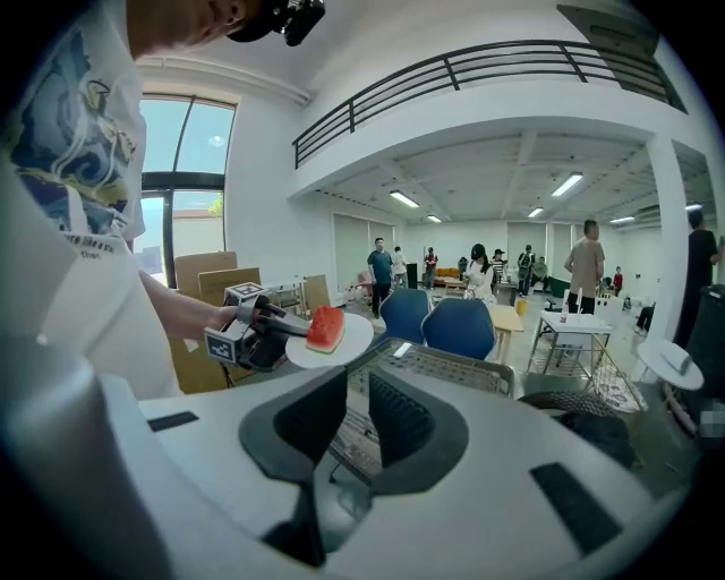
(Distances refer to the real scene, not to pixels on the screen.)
- how far apart the point at column 264, row 255 and the point at column 386, row 196
A rough figure will do.
- It's about 3.2 meters.
- How far is the point at column 286, row 211 from me, looking through this camera? A rough figure will do.
- Around 3.1 meters.
- What's the straight distance from the point at column 367, row 181 over to the point at column 363, row 190? A rough figure will do.
- 0.5 meters or so.
- Could you estimate how far the point at column 367, row 181 is from the camera? A rough figure will do.
- I'd estimate 3.2 meters.
- Given 10 meters, is the point at column 354, row 239 nearer the camera than that?
- yes
